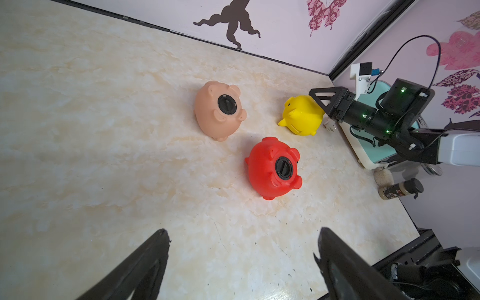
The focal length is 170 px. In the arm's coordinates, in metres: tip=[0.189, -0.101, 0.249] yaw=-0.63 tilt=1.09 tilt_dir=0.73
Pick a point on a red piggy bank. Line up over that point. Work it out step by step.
Red piggy bank: pixel (272, 160)
Where the gripper would land: (187, 253)
Gap right in the image ≈ 0.121 m
Gap up in the image ≈ 0.139 m
Image right, in the arm's axes = (cos(yaw), sin(yaw)) = (cos(-0.63), sin(-0.63)) = (0.808, -0.589)
Image up, in the arm's axes = (-sin(yaw), cos(yaw)) = (0.589, 0.808)
Move = gap right · image right + gap up · image up = 0.121 · (0.808, -0.589) + 0.139 · (0.589, 0.808) = (0.180, 0.041) m
Goal = tip + move = (0.189, -0.101) + (0.180, 0.041) = (0.369, -0.060) m
Distance to move = √(0.180² + 0.041²) = 0.185 m
Lined up before the move (within 0.02 m)? 0.185 ≥ 0.02, so no
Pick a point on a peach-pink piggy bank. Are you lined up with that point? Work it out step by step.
Peach-pink piggy bank: pixel (220, 114)
Where the gripper would land: (187, 253)
Gap right in the image ≈ 0.015 m
Gap up in the image ≈ 0.216 m
Image right, in the arm's axes = (cos(yaw), sin(yaw)) = (cos(-0.63), sin(-0.63)) = (0.808, -0.589)
Image up, in the arm's axes = (-sin(yaw), cos(yaw)) = (0.589, 0.808)
Move = gap right · image right + gap up · image up = 0.015 · (0.808, -0.589) + 0.216 · (0.589, 0.808) = (0.139, 0.166) m
Goal = tip + move = (0.189, -0.101) + (0.139, 0.166) = (0.328, 0.065) m
Distance to move = √(0.139² + 0.166²) = 0.217 m
Lined up (within 0.02 m)? 0.217 ≥ 0.02, so no
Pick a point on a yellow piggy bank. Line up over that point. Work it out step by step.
Yellow piggy bank: pixel (304, 113)
Where the gripper would land: (187, 253)
Gap right in the image ≈ 0.240 m
Gap up in the image ≈ 0.300 m
Image right, in the arm's axes = (cos(yaw), sin(yaw)) = (cos(-0.63), sin(-0.63)) = (0.808, -0.589)
Image up, in the arm's axes = (-sin(yaw), cos(yaw)) = (0.589, 0.808)
Move = gap right · image right + gap up · image up = 0.240 · (0.808, -0.589) + 0.300 · (0.589, 0.808) = (0.371, 0.101) m
Goal = tip + move = (0.189, -0.101) + (0.371, 0.101) = (0.560, 0.000) m
Distance to move = √(0.371² + 0.101²) = 0.385 m
Lined up before the move (within 0.02 m)? 0.385 ≥ 0.02, so no
